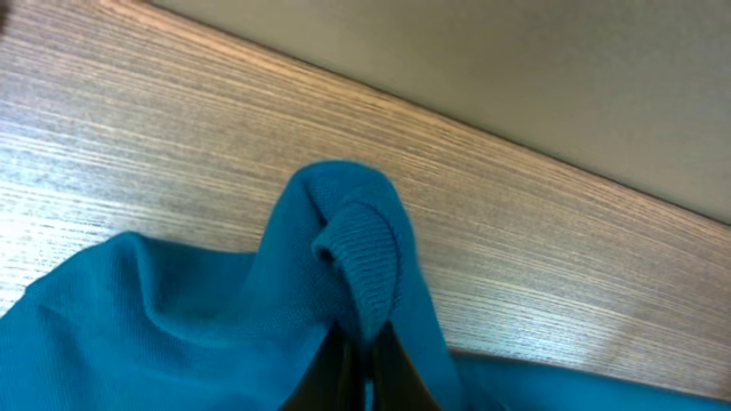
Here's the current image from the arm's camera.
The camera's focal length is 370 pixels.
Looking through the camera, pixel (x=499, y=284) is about 23.9 centimeters away.
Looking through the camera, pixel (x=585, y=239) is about 26.9 centimeters away.
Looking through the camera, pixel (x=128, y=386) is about 16.8 centimeters away.
